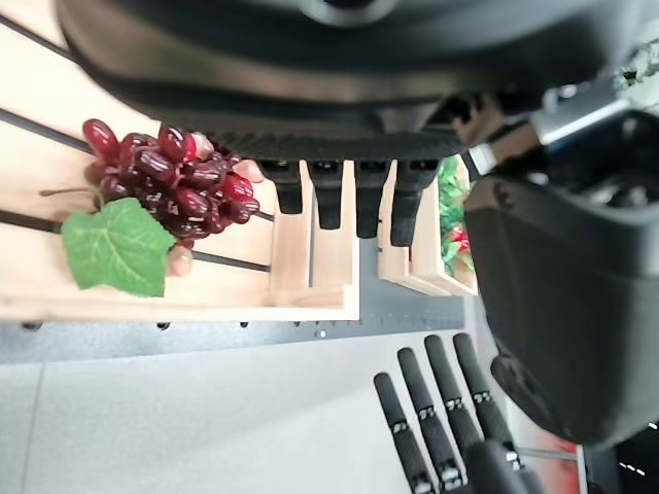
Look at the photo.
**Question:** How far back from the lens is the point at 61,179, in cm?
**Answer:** 21.9 cm from the camera.

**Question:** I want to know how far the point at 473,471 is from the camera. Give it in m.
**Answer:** 0.197 m.

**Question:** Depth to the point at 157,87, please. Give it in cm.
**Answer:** Somewhere near 5.3 cm.

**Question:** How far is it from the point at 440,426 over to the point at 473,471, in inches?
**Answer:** ~1.5 in

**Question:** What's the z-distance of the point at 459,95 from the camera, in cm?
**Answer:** The depth is 5.4 cm.

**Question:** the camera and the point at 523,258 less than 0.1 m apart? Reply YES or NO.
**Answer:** YES

